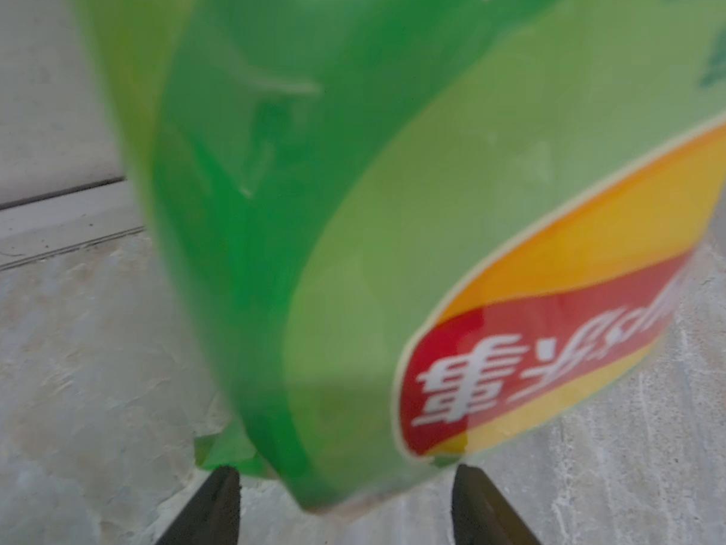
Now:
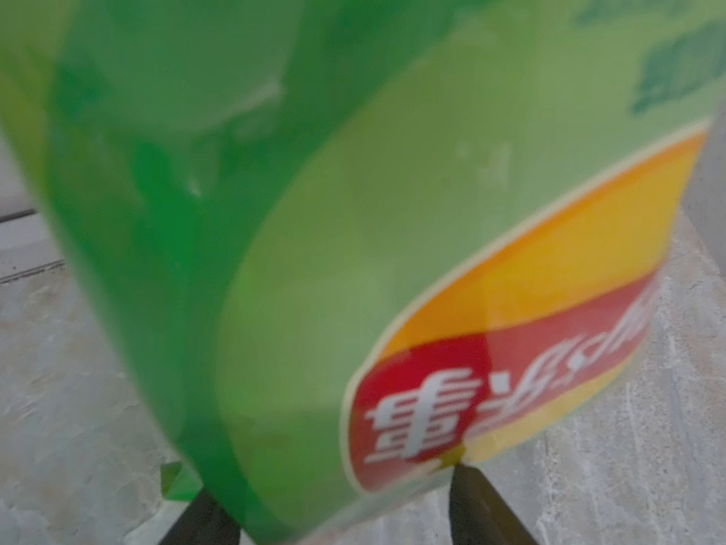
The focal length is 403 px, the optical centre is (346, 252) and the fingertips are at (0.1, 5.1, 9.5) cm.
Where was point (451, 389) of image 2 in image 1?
[499, 354]
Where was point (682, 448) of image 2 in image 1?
[693, 438]
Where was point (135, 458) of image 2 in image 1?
[168, 432]
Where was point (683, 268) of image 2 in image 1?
[697, 264]
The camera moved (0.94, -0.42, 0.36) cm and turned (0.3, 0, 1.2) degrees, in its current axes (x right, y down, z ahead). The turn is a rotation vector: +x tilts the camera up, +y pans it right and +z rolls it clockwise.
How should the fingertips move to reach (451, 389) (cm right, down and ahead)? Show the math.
Match in image 1: (499, 354)
Lens distortion: small
Corrected for the turn = (499, 354) rotated by (-0.3, 0, -1.2) degrees = (501, 353)
Disparity in x = 501 - 451 = 50 px
Pixels from centre = 501 - 346 = 155 px
Depth = (focal length × move right - pixels from centre × move ahead) / disparity = (403 × 0.94 - 155 × 0.36) / 50 = (378.82 - 55.8) / 50 = 323.02 / 50 = 6.5 cm
Right of the camera ≈ 1.7 cm
Down from the camera ≈ 2.0 cm
From the fingertips = (right, down, depth) - fingertips = (1.7, 2.0, 6.5) - (0.1, 5.1, 9.5) = (1.6, -3.1, -3.0) cm
Is that point where the fingertips would close? no
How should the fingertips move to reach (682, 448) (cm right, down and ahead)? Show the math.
Match in image 1: (693, 438)
Lens distortion: small, but non-square pixels can throw off triangulation
Depth ≈ 17.5 cm
Right of the camera ≈ 14.7 cm
Down from the camera ≈ 7.9 cm
From the fingertips = (right, down, depth) - fingertips = (14.7, 7.9, 17.5) - (0.1, 5.1, 9.5) = (14.6, 2.8, 8.0) cm
Is that point where the fingertips would close? no
